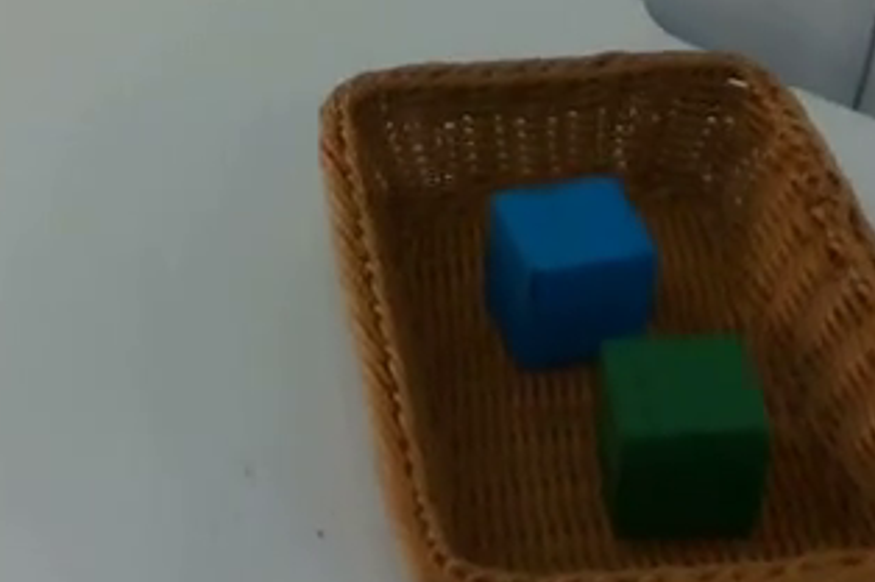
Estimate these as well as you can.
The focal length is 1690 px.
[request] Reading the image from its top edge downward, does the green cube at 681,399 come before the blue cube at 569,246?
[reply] no
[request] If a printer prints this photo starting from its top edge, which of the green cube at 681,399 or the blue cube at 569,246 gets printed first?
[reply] the blue cube
